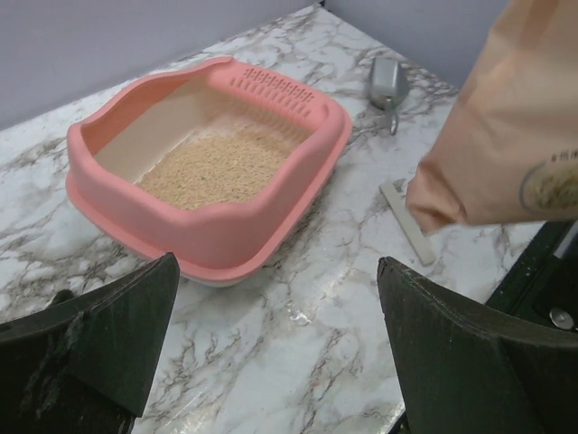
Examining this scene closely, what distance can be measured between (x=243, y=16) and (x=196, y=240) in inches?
24.90

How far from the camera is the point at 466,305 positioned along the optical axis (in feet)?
0.304

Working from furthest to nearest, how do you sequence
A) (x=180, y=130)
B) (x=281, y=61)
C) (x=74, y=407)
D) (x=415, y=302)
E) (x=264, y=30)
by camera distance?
(x=264, y=30) → (x=281, y=61) → (x=180, y=130) → (x=415, y=302) → (x=74, y=407)

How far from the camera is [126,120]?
0.475m

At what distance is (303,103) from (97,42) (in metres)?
0.379

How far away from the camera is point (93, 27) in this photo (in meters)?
0.580

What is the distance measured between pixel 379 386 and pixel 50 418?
404mm

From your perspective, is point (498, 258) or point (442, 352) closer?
point (442, 352)

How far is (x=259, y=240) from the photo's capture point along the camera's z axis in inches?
15.22

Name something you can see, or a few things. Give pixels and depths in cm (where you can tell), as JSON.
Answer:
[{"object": "silver scoop", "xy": [387, 83], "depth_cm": 69.3}, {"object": "box", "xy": [272, 212], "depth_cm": 38.6}, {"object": "litter", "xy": [212, 166], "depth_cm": 54.9}, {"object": "pale flat strip", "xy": [406, 221]}]

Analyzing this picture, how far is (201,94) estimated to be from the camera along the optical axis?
0.576 metres

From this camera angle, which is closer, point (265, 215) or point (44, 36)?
point (265, 215)

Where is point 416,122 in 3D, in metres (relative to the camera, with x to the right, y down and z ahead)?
(0.240, -0.189, 0.675)

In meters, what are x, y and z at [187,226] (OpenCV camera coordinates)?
(-0.100, 0.005, 0.340)

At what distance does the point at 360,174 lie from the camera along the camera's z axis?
58.9 cm

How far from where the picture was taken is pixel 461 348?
77 millimetres

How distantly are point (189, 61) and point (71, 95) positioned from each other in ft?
0.755

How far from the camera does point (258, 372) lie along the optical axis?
411mm
